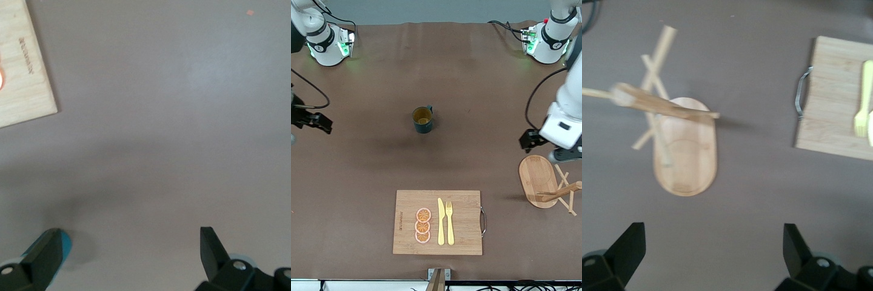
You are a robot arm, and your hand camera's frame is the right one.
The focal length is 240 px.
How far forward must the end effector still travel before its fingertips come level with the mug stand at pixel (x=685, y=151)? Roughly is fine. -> 14 inches.
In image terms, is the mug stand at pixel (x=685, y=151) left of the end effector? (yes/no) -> Yes.
